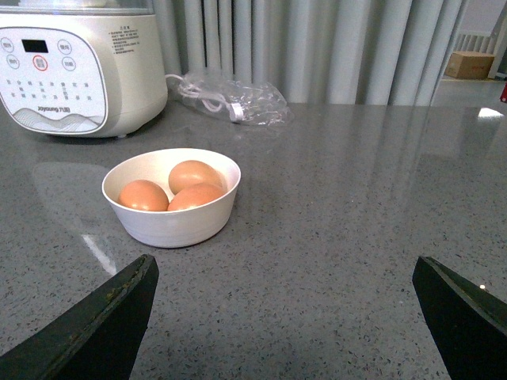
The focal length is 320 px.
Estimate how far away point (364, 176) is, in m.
0.387
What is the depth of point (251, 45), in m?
0.631
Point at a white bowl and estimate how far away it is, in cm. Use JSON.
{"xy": [185, 227], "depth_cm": 24.3}
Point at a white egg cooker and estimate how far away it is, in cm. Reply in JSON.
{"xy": [81, 65], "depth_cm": 38.4}
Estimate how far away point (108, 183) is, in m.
0.265
